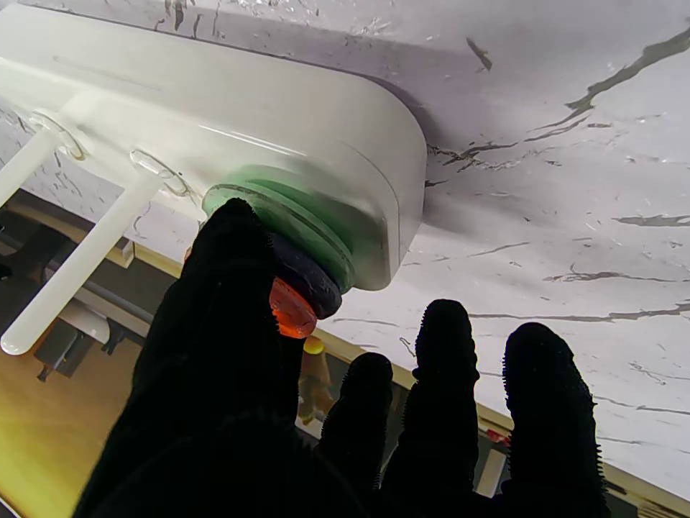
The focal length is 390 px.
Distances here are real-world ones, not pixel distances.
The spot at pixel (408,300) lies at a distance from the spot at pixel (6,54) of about 9 inches.
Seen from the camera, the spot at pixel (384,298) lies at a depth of 10 inches.
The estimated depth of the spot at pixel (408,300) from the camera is 10 inches.
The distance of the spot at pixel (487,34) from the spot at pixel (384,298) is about 7 inches.
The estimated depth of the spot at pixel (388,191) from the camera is 4 inches.
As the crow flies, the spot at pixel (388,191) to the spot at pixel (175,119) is 3 inches.
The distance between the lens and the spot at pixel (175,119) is 5 inches.
